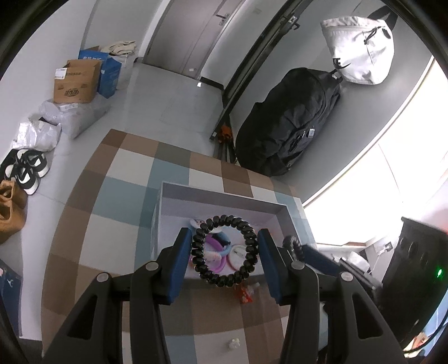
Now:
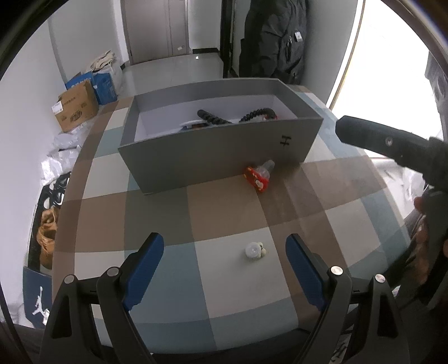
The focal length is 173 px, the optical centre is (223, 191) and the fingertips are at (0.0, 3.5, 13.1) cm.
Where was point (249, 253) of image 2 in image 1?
[232, 347]
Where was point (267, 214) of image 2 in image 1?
[244, 318]
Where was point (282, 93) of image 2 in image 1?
[281, 213]
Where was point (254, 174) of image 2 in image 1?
[244, 293]
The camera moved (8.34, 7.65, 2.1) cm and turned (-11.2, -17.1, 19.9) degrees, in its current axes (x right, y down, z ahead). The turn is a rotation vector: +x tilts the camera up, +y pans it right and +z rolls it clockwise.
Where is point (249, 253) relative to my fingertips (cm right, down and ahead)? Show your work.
In image 1: (232, 347)
Lens distortion: too large to triangulate
Depth by eye: about 12.1 cm
Right of the camera: about 1.9 cm
Down from the camera: about 4.6 cm
From the fingertips = (right, down, depth) - fingertips = (1.9, 4.6, 12.1) - (0.0, 3.5, 13.1) = (1.9, 1.1, -1.0) cm
Between the fingers? yes
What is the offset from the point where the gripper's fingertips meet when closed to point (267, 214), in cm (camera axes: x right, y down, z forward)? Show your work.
In image 1: (244, 318)
Lens distortion: too large to triangulate
Depth by eye: about 14.9 cm
Right of the camera = (x - centre x) * depth / focal length = (267 - 223) * 14.9 / 173 = 3.8 cm
Down from the camera = (y - centre y) * depth / focal length = (214 - 191) * 14.9 / 173 = 2.0 cm
From the fingertips = (right, down, depth) - fingertips = (3.8, 2.0, 14.9) - (0.0, 3.5, 13.1) = (3.8, -1.5, 1.8) cm
Between the fingers? no
